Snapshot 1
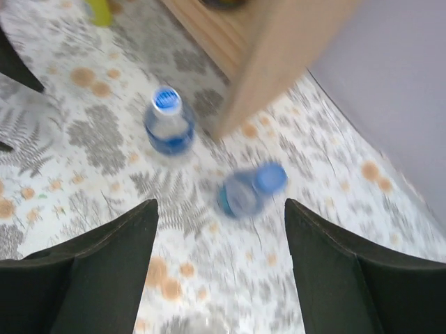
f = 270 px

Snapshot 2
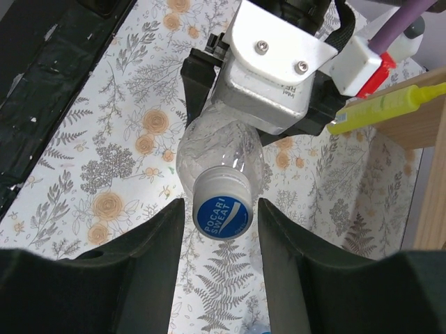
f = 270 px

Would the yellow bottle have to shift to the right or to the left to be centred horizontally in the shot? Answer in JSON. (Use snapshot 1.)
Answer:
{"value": "right"}
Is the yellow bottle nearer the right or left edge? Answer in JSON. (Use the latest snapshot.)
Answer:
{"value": "right"}
